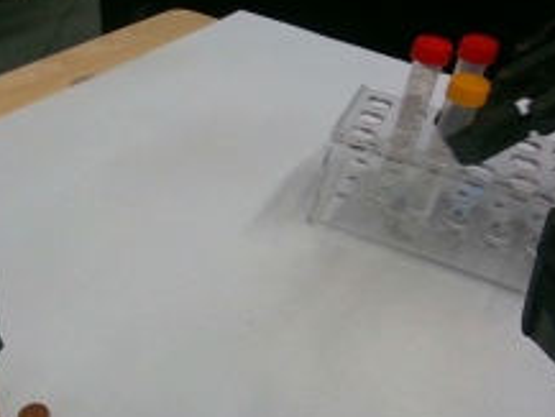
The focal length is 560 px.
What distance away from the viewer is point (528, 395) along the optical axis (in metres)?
0.306

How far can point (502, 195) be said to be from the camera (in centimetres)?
33.6

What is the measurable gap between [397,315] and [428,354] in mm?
29

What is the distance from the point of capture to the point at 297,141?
1.561 ft

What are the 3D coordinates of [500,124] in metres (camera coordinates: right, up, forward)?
(0.120, 0.046, 0.321)

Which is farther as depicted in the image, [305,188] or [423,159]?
[305,188]

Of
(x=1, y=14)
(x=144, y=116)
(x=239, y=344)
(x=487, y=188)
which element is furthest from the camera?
(x=1, y=14)

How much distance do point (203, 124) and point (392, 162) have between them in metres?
0.190

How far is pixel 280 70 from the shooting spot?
1.906 feet

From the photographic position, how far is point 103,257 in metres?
0.335

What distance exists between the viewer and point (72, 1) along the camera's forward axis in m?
2.334

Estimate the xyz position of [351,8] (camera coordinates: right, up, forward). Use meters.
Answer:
(0.156, 0.430, 1.223)

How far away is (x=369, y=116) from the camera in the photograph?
38.3 centimetres

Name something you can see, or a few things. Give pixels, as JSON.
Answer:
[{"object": "transparent rack", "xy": [497, 221]}]

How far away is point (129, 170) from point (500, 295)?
0.266 m

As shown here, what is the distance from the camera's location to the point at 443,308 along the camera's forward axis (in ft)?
1.136

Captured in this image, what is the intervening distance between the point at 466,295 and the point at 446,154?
8.8 centimetres

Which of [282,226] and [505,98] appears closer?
[505,98]
